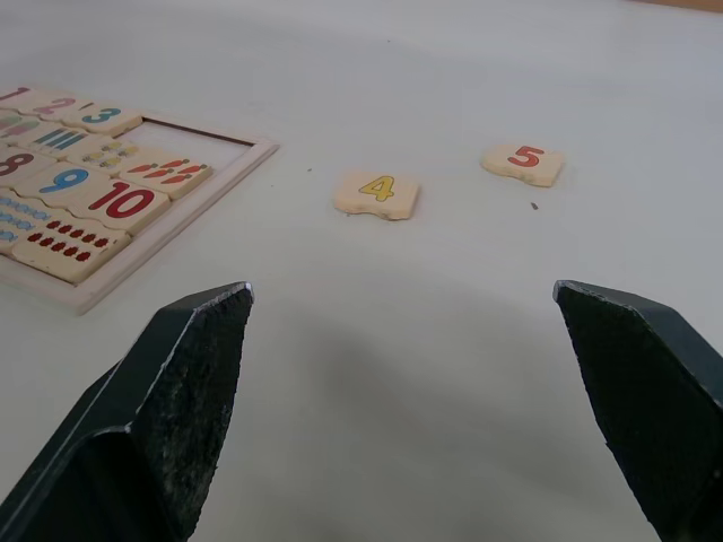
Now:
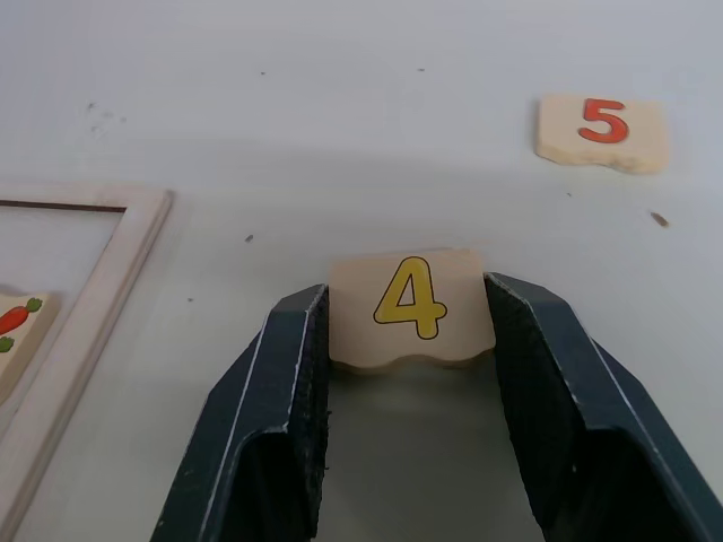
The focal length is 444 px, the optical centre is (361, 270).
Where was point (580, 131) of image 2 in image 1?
[509, 158]
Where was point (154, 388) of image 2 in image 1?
[244, 209]
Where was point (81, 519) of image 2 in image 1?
[200, 238]
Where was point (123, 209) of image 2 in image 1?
[253, 144]
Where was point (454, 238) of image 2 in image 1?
[412, 188]
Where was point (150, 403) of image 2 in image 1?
[240, 213]
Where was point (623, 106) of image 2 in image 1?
[543, 152]
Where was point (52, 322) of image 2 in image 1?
[208, 176]
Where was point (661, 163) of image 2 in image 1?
[549, 181]
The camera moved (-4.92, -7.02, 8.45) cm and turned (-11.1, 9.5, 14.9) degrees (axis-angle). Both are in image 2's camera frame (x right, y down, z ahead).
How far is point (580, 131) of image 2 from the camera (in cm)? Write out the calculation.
Same point in image 1: (509, 158)
Lens distortion: small
Corrected for the turn = (509, 158) rotated by (11.1, -9.5, -14.9) degrees = (394, 40)
Shift in x = 394 - 580 = -186 px
Pixels from centre = 394 - 361 = 33 px
Depth = (focal length * move right - pixels from centre * move ahead) / shift = (444 * (-4.92) - 33 * 8.45) / (-186) = (-2184.48 - 278.85) / (-186) = -2463.33 / (-186) = 13.2 cm
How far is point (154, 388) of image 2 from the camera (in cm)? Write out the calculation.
Same point in image 1: (244, 209)
Lens distortion: small
Corrected for the turn = (244, 209) rotated by (11.1, -9.5, -14.9) degrees = (129, 158)
Shift in y = 158 - 388 = -230 px
Pixels from centre = 158 - 270 = -112 px
Depth = (focal length * move down - pixels from centre * move ahead) / shift = (444 * (-7.02) - (-112) * 8.45) / (-230) = (-3116.88 - (-946.4)) / (-230) = -2170.48 / (-230) = 9.4 cm
